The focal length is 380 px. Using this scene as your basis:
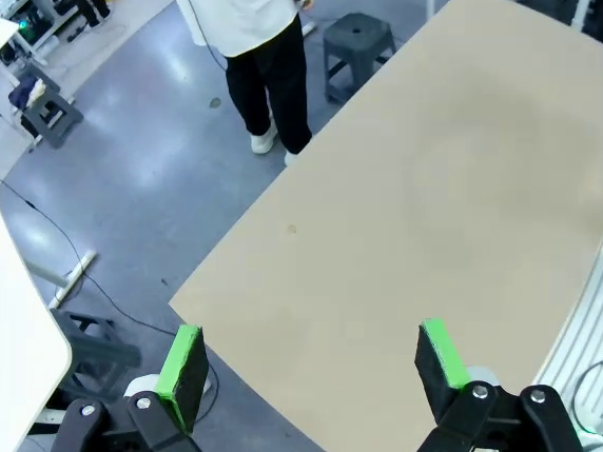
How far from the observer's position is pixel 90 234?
6.554 feet

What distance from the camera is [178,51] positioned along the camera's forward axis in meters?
2.592

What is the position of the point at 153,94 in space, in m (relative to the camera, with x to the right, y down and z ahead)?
(-1.031, -0.912, 2.417)

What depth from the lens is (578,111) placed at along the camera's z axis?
2.204ft

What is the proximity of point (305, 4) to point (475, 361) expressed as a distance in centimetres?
116.4

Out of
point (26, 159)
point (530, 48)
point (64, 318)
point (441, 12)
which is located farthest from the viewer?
point (26, 159)

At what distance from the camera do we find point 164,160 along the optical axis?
2.095m

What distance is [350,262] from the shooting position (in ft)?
2.131

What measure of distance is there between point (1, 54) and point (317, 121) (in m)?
4.708

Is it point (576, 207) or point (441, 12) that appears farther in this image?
point (441, 12)

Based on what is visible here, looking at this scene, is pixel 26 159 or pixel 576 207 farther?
pixel 26 159

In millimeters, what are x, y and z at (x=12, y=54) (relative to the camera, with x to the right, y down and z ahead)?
(-3898, -2295, 3691)

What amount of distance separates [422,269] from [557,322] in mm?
255

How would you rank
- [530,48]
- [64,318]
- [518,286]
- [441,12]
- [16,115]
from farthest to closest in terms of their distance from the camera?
[16,115] → [64,318] → [441,12] → [530,48] → [518,286]

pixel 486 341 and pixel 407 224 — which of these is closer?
pixel 486 341

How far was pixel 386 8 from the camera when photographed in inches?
89.74

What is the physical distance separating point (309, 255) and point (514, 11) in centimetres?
91.0

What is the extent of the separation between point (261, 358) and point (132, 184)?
1.796m

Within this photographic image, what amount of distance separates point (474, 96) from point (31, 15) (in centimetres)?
546.4

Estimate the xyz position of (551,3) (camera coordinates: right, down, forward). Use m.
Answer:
(1.813, -1.632, 2.017)

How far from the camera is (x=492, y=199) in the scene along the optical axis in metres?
0.638

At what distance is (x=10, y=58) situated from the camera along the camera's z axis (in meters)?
3.719

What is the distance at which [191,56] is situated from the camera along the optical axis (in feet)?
8.243
